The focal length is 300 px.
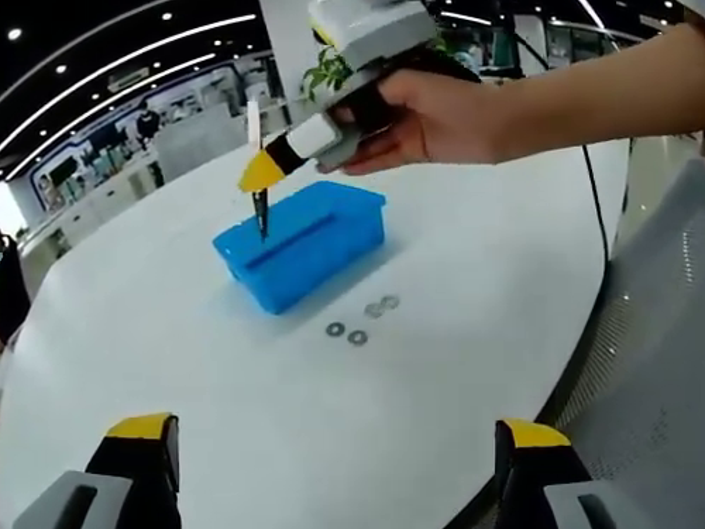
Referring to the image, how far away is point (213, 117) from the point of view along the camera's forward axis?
1449mm

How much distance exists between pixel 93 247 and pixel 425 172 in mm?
889

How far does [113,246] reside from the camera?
1.865ft

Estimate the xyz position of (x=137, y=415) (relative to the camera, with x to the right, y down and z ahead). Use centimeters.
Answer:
(-20.4, 14.3, 20.2)

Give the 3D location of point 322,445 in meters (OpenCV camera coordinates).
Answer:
(-0.019, 0.121, 0.172)

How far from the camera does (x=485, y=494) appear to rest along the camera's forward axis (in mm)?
126

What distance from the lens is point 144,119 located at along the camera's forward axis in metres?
3.804

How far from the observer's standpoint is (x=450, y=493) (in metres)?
0.131

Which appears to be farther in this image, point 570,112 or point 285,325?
point 285,325

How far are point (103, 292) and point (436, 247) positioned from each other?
21.74 inches

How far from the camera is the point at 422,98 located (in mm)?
154

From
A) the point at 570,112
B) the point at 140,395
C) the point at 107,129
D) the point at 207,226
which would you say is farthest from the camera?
the point at 107,129

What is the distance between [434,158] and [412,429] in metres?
0.188

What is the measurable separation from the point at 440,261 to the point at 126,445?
0.292 metres

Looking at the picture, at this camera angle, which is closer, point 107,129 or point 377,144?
point 377,144

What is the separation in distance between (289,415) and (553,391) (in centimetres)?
19.4

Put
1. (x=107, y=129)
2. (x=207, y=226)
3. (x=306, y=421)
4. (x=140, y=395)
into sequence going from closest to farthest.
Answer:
(x=306, y=421), (x=140, y=395), (x=207, y=226), (x=107, y=129)

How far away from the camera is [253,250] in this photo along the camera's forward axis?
351mm

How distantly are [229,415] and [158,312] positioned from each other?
203 mm

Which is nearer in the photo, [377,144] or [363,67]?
[363,67]

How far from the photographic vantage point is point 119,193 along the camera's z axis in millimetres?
1924

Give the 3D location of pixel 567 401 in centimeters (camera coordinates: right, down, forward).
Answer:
(15.6, 9.5, 15.5)

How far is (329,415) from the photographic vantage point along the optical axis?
0.623ft
